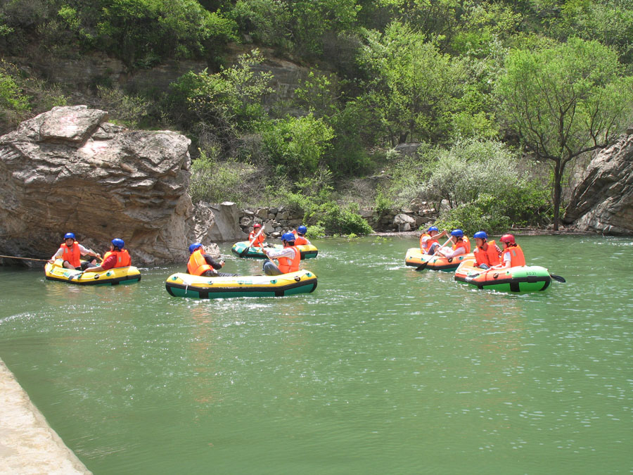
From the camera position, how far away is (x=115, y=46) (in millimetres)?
29219

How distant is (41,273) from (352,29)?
84.0 ft

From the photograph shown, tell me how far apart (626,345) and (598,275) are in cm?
607

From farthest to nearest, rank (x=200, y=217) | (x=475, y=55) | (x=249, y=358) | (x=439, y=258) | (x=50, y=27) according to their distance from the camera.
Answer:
(x=475, y=55) > (x=50, y=27) > (x=200, y=217) > (x=439, y=258) > (x=249, y=358)

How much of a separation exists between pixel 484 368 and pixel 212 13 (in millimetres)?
30332

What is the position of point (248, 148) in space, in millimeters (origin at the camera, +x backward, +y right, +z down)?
(-28203, -3328, -4380)

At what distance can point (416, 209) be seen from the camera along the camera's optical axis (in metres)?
26.2

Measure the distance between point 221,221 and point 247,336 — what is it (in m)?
15.4

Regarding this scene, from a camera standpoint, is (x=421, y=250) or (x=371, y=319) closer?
(x=371, y=319)

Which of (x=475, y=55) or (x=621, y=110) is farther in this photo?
(x=475, y=55)

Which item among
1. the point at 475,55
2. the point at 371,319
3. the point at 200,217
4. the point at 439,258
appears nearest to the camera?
the point at 371,319

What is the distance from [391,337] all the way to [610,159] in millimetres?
19362

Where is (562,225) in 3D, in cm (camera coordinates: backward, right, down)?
(-2550, 1090, -53)

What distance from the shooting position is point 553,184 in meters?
25.8

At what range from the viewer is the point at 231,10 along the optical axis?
32.6 metres

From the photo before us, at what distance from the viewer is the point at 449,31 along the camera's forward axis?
3722 centimetres

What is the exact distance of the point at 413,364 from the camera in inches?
270

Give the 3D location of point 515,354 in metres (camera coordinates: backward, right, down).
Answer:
(-7.24, 2.50, 1.47)

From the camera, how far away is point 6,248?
15.7m

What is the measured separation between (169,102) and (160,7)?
479cm

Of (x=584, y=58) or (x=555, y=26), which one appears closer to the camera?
(x=584, y=58)

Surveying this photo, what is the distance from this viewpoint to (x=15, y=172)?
1428 cm

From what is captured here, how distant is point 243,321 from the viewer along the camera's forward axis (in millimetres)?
9211
